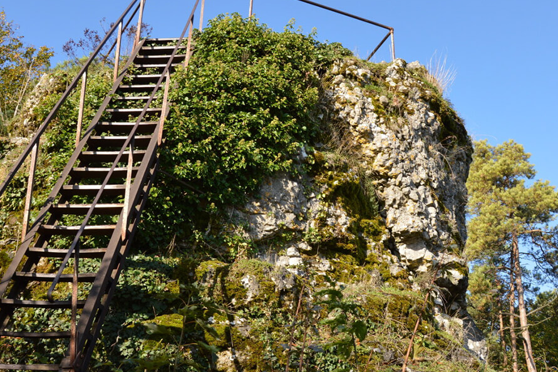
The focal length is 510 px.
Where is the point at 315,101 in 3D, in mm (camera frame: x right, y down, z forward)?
(687, -1602, 9676)

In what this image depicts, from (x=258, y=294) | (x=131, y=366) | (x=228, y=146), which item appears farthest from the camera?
(x=228, y=146)

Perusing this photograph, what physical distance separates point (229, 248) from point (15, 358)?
3319mm

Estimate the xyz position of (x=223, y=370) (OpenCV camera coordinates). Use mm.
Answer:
(-616, 2064, 5768)

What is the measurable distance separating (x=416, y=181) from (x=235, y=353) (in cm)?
535

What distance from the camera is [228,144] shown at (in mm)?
8210

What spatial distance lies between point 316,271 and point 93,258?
3.17 meters

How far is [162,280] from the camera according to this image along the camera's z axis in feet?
21.1

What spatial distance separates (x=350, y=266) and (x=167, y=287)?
10.5ft

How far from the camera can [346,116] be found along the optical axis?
1000 centimetres

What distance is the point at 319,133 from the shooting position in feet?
32.0

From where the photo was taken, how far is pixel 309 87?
33.0ft

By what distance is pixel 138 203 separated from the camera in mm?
6668

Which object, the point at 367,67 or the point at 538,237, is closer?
the point at 367,67

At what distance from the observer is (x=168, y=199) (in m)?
7.43

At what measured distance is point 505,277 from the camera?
24.8 metres

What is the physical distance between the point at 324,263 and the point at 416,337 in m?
1.86

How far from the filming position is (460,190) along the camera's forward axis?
36.9ft

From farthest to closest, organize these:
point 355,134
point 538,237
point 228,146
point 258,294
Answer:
1. point 538,237
2. point 355,134
3. point 228,146
4. point 258,294

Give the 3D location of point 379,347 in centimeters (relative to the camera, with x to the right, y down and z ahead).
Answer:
(121, 195, 621)

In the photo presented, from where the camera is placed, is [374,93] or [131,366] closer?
[131,366]

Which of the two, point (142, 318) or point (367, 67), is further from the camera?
point (367, 67)

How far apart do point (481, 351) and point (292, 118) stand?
5.12m
